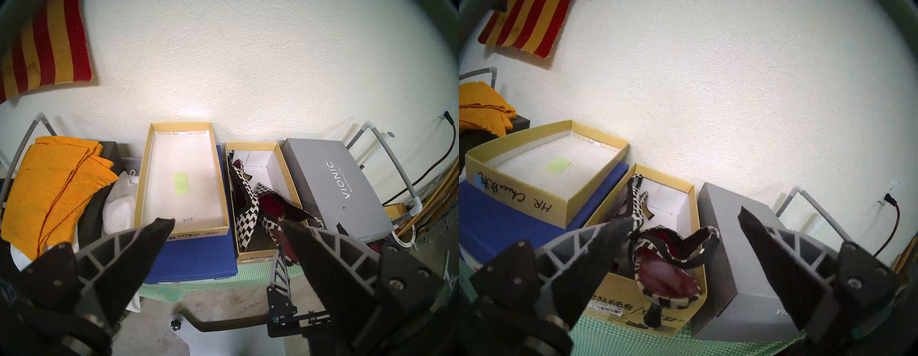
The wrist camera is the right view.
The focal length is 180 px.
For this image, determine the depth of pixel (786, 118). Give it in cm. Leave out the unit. 40.0
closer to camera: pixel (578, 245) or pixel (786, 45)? pixel (578, 245)
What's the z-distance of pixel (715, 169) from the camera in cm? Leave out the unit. 45.2
